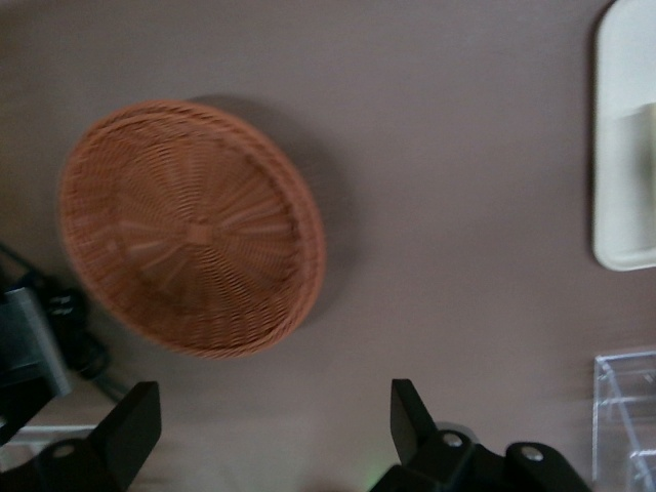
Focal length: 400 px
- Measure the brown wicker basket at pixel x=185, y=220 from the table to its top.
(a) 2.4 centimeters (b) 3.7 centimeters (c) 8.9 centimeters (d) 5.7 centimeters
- (d)
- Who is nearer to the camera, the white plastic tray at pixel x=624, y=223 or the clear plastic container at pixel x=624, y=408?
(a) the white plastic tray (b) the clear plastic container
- (a)
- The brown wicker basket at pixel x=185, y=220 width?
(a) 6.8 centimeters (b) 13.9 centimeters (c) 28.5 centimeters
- (c)
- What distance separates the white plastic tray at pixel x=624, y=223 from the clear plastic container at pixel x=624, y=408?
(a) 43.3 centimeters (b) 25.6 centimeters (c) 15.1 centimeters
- (b)
